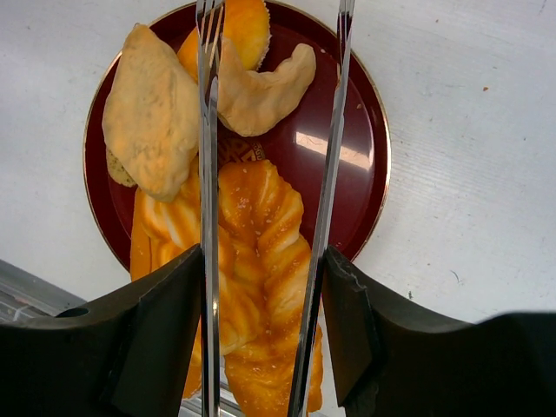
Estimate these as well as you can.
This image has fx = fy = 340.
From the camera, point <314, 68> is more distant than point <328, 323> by 17.7 cm.
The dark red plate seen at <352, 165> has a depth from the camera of 32.4 cm.
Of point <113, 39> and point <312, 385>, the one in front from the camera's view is point <312, 385>.
